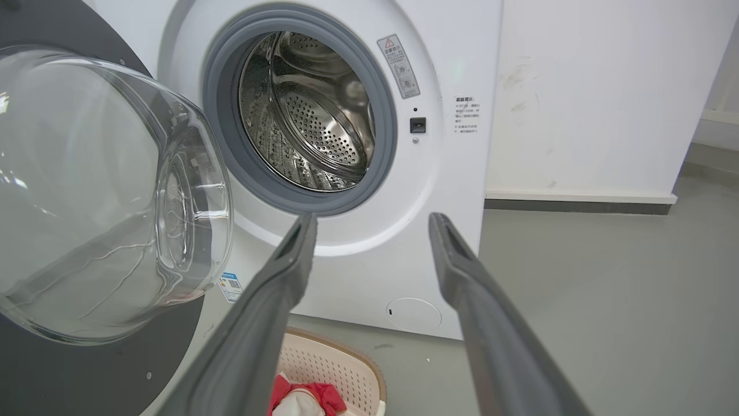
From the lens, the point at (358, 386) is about 0.498 meters away.
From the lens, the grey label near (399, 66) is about 0.380 meters away.
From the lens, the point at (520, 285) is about 0.750 meters away.
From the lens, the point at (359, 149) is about 0.868 meters away.
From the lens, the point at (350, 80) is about 0.775 meters away.
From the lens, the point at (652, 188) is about 0.891 meters away.
